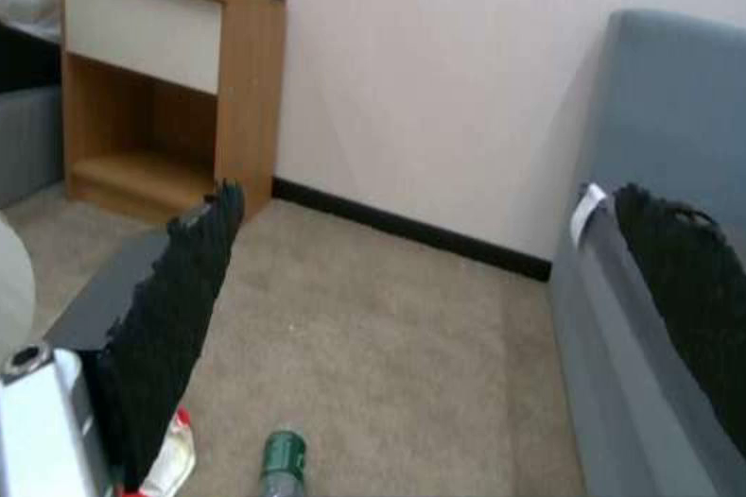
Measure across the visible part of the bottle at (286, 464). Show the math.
Physical size ≈ 5.4 cm
Edges: (261, 463), (304, 465)
Size in pixels = √((304 - 261)² + (465 - 463)²) = 43 px
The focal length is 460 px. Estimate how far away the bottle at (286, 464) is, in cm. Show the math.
Depth = focal length × physical size / size in pixels = 460 × 5.4 / 43 = 57.8 cm
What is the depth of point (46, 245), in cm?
94.2
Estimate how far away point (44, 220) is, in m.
1.015
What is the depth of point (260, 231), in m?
1.176
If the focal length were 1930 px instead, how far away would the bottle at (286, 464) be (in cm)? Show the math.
Depth = focal length × physical size / size in pixels = 1930 × 5.4 / 43 = 242.4 cm
